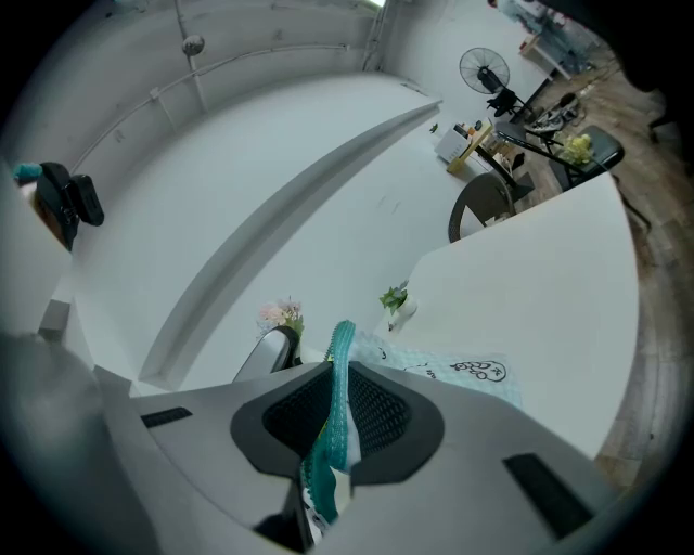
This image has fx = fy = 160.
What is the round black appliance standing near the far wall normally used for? It is a fan, used to blow air and keep people cool.
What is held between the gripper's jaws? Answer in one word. Zipper
At what distance from the camera does point (385, 318) appear, in centimeters? Approx. 56.4 cm.
Say the depth of the teal zipper strip seen at (338, 370). Give it in centimeters. Approx. 10.7 cm.
Point (285, 171) closer than 200 cm to the lens? Yes.
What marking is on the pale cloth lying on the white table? It has a dark line drawing with rounded shapes on it.
Of point (252, 344) and point (336, 360), which is a longer way from the camera? Point (252, 344).
